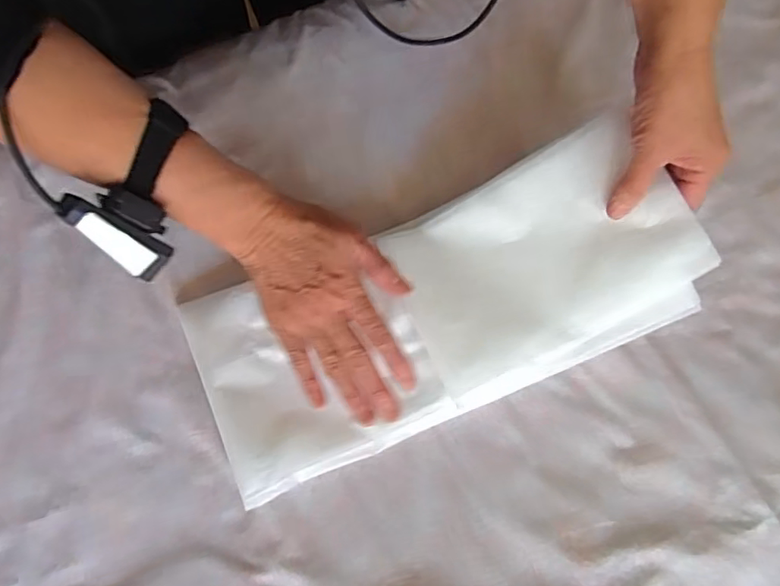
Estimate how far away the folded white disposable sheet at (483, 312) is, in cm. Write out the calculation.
Edge pixels: (213, 410), (682, 197)
Actual size ≈ 39.2 cm
Size in pixels = √((682 - 213)² + (410 - 197)²) = 515 px
Focal length ≈ 580 px
Depth = focal length × actual size / size in pixels = 580 × 39.2 / 515 = 44.1 cm
